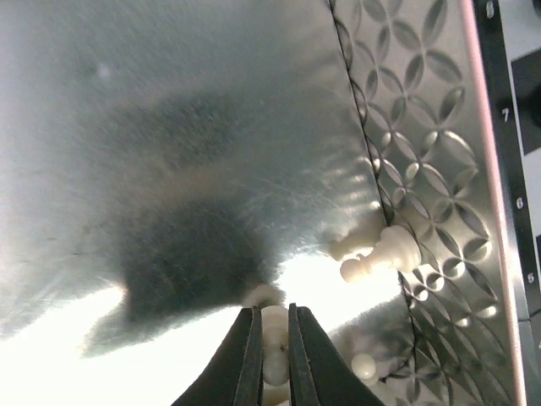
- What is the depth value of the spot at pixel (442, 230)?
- approx. 8.8 centimetres
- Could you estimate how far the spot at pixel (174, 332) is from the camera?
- approx. 10.4 centimetres
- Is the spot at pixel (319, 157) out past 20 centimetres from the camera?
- no
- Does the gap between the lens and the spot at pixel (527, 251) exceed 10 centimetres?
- yes
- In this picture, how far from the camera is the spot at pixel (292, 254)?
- approx. 11.0 centimetres
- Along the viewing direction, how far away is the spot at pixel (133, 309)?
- approx. 9.9 centimetres
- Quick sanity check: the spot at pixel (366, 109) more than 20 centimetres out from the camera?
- no
